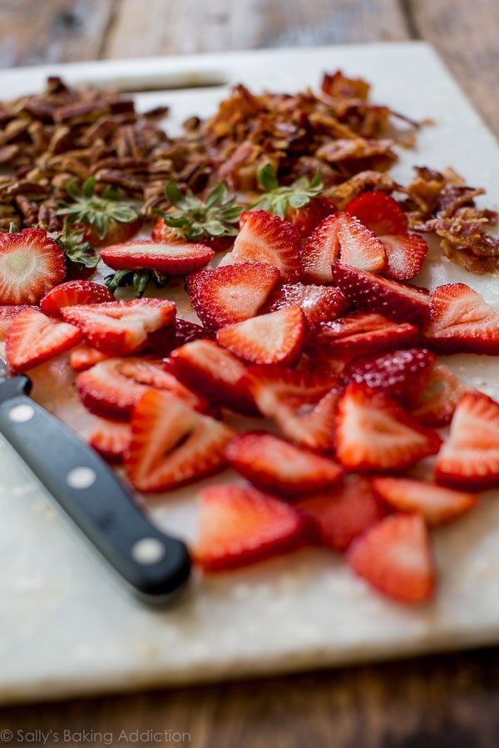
Between the strawberry slice at x=127, y=386 and point x=0, y=327, how far is it?
Options: 6 centimetres | 10 centimetres | 17 centimetres
6 centimetres
What's the z-distance of the strawberry slice at x=127, y=386 from the camera?
Options: 60 centimetres | 36 centimetres
36 centimetres
the depth at point x=466, y=613?
Options: 31 centimetres | 7 centimetres | 66 centimetres | 14 centimetres
31 centimetres
Let me check the distance from point x=205, y=556 to point x=466, y=613.
Options: 10 centimetres | 7 centimetres
7 centimetres
